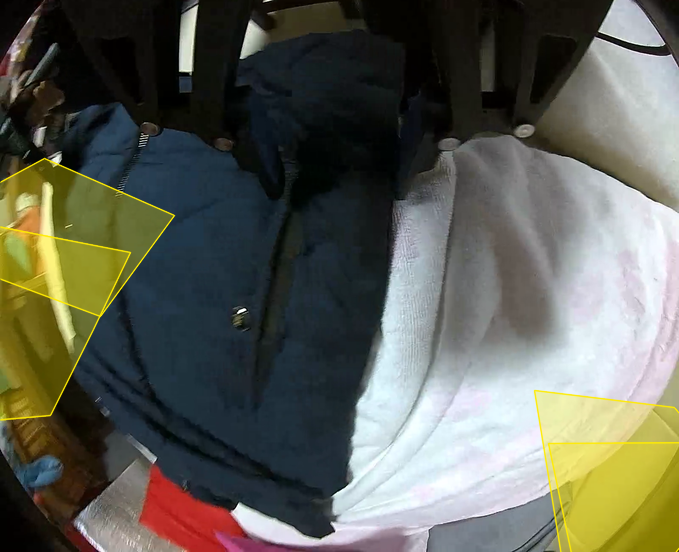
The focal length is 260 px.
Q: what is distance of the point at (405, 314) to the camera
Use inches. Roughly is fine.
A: The camera is 6 inches from the point at (405, 314).
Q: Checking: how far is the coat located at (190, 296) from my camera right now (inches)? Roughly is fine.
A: Around 7 inches.
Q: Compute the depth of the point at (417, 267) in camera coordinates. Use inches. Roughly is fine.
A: Approximately 5 inches.
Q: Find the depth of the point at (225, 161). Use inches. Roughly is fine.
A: Roughly 6 inches.
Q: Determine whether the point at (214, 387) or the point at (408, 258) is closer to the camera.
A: The closer one is the point at (408, 258).
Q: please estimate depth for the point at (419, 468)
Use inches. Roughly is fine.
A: About 7 inches from the camera.
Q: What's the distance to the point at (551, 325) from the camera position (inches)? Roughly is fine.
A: The point at (551, 325) sits about 5 inches away.
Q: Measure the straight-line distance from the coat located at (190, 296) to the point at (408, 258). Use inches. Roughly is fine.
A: Straight line: 6 inches.
